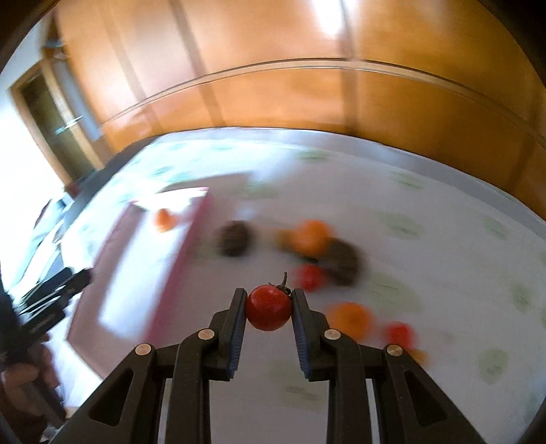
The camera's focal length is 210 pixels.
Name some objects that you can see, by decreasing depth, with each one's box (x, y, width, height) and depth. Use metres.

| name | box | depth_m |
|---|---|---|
| orange fruit | [154, 208, 22, 24] | 0.278 |
| dark brown round fruit | [218, 221, 34, 36] | 0.231 |
| orange fruit | [292, 220, 41, 39] | 0.205 |
| dark brown round fruit | [319, 239, 44, 47] | 0.185 |
| orange fruit | [327, 302, 47, 40] | 0.148 |
| orange fruit | [407, 349, 22, 18] | 0.136 |

